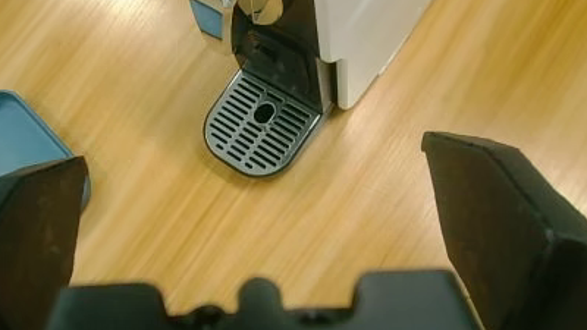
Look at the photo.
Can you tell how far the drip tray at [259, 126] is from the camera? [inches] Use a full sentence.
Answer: Along the camera's viewing axis, the drip tray at [259, 126] is 14.0 in out.
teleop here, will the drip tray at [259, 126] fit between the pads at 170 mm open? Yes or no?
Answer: yes
